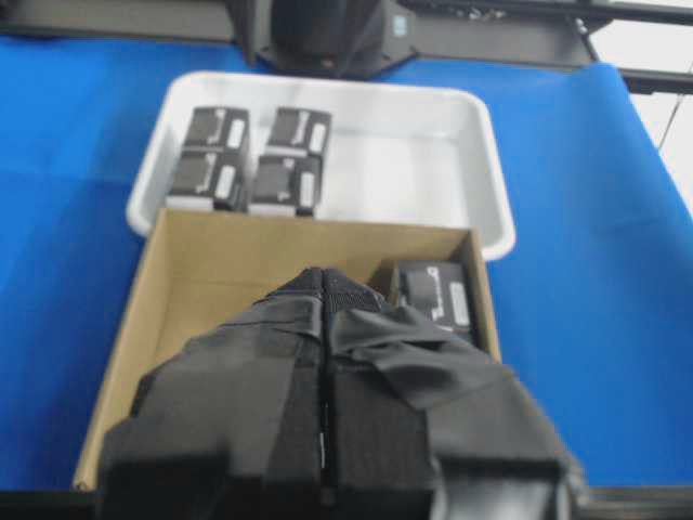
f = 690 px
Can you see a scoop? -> no
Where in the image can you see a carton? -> column 218, row 261
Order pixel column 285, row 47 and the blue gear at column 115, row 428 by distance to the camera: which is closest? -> This image doesn't seem to have a blue gear in it.
